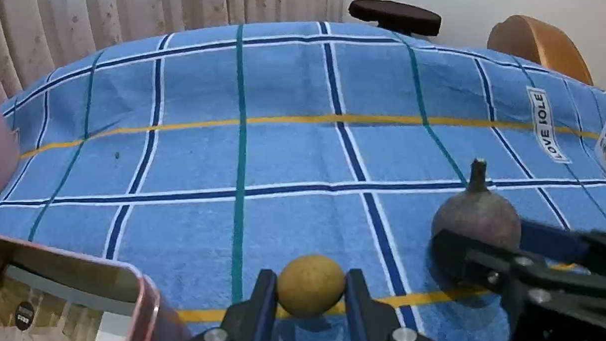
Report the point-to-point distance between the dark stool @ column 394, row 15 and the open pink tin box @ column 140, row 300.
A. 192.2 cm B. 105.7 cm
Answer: A
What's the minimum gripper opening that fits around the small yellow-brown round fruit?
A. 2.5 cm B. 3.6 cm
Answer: A
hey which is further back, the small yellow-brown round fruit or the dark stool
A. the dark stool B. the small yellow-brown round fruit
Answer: A
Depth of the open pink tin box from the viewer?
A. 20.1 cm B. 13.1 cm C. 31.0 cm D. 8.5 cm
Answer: D
